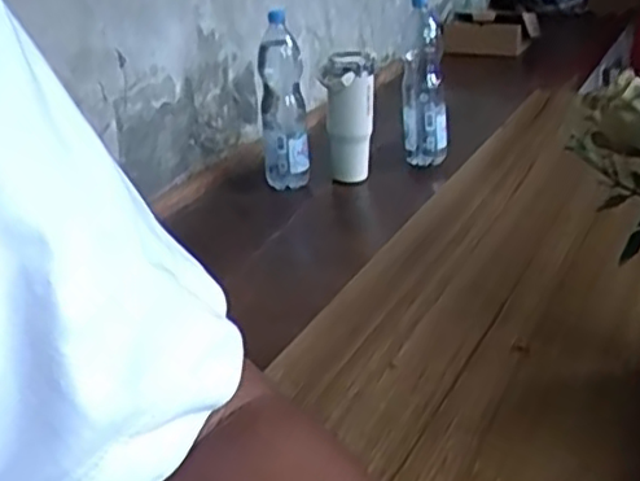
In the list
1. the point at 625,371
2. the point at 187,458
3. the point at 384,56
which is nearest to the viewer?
the point at 187,458

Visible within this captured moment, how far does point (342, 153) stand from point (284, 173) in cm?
12.6

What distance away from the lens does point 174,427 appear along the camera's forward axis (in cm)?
26.3

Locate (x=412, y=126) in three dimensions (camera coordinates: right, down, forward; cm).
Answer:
(20.0, -24.6, 168.6)

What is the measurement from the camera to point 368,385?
42.4 centimetres

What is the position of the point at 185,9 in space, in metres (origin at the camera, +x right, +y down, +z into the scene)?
(-0.262, -0.451, 1.521)

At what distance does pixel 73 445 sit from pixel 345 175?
1.327 metres

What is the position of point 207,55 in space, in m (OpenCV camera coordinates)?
(-0.230, -0.380, 1.594)

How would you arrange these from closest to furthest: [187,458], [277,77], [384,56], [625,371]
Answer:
[187,458]
[625,371]
[277,77]
[384,56]

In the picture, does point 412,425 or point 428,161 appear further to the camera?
point 428,161

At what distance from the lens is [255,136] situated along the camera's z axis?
1710 mm

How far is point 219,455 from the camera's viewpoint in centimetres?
25.4

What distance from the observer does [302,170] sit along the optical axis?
5.231 ft

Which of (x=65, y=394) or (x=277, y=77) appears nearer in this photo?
(x=65, y=394)

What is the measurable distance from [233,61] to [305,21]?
0.404 metres

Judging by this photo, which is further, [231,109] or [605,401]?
[231,109]

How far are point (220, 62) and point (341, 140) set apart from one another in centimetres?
31.0

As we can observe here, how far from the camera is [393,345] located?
454 mm

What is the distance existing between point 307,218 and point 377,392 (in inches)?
46.90

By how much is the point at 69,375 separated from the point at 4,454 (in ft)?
0.124

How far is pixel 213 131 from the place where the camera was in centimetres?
160.4

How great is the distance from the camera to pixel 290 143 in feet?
5.061

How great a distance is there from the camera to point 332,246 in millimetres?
1555
